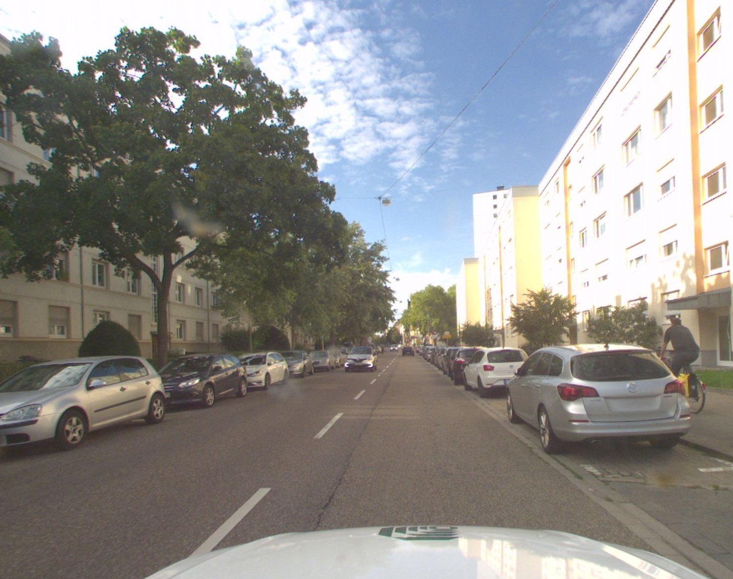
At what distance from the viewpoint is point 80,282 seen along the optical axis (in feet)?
95.7

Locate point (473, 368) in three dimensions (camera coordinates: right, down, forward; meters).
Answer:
(3.41, 2.45, 14.76)

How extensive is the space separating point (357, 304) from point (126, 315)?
36.3m

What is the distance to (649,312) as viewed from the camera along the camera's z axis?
21.9m

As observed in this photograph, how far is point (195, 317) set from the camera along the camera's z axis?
43.9 m

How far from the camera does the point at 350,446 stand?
720 centimetres

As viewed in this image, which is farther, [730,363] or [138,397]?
[730,363]

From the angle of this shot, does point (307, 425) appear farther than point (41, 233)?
No

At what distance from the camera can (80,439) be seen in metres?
7.92

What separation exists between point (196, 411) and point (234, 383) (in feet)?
9.99

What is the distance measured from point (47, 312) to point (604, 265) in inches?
1218

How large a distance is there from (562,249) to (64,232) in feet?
106

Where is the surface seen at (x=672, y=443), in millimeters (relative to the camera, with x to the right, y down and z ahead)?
(4140, 2032, 5979)

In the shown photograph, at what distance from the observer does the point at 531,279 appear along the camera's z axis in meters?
44.4

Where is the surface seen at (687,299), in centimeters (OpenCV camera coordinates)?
(1156, 33, 1639)

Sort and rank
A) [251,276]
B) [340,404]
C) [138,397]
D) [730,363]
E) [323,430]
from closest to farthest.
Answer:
[323,430] → [138,397] → [340,404] → [730,363] → [251,276]

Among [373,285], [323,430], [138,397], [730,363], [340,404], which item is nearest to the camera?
[323,430]

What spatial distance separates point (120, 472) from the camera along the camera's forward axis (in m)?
6.10

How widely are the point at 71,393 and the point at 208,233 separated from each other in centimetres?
820

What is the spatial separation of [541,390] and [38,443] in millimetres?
7374

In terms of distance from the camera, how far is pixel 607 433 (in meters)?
5.48

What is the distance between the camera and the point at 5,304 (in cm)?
2409

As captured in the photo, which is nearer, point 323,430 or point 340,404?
point 323,430
